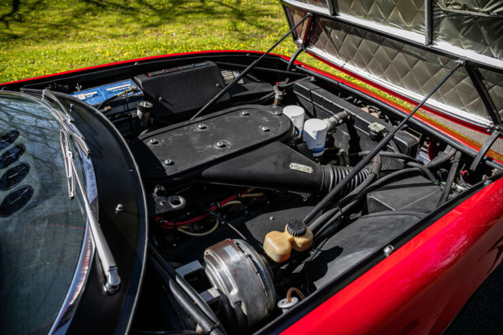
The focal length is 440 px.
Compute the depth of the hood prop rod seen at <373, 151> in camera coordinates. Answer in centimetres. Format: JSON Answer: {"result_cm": 137.4}
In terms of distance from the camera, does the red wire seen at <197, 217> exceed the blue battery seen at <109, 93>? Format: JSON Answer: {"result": false}
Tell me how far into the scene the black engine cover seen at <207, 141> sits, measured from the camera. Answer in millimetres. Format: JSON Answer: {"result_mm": 1448}
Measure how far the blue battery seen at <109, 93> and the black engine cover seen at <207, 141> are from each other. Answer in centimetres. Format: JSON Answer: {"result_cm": 50.0}
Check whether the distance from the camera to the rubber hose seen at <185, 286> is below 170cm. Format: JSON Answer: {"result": true}
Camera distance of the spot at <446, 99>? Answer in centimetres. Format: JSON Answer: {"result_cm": 165.4}
